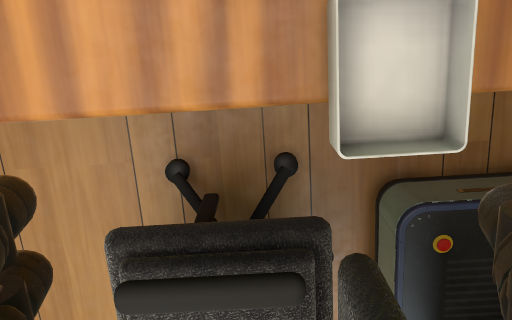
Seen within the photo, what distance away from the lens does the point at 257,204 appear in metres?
1.244

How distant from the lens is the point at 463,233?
38.64 inches

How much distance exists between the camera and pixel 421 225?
38.46 inches

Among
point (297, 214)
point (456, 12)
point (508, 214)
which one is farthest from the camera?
point (297, 214)

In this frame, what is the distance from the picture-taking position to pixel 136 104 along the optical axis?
0.421 metres

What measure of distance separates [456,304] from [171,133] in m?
0.884

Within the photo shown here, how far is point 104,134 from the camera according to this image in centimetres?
118.9

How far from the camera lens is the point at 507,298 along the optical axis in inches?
3.92

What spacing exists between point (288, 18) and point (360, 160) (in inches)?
34.01

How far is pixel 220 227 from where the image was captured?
0.771 m

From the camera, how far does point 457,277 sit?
1.013 metres

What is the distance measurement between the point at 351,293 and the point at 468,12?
0.407 m

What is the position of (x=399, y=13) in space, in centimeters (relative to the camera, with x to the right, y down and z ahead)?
(13.7, -14.0, 39.1)

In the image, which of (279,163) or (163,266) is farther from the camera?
(279,163)

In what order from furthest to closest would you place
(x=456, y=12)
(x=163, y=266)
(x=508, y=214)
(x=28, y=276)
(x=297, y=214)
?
(x=297, y=214), (x=163, y=266), (x=456, y=12), (x=28, y=276), (x=508, y=214)

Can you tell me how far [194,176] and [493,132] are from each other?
87.5 cm

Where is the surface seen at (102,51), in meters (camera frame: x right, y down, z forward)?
(-0.152, -0.108, 0.407)

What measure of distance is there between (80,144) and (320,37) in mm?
985

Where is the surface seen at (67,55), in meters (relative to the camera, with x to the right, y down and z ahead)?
(-0.187, -0.104, 0.408)

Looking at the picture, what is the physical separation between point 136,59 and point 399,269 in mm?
850

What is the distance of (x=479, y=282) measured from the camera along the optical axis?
1.016 meters

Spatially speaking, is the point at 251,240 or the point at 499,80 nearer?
the point at 499,80
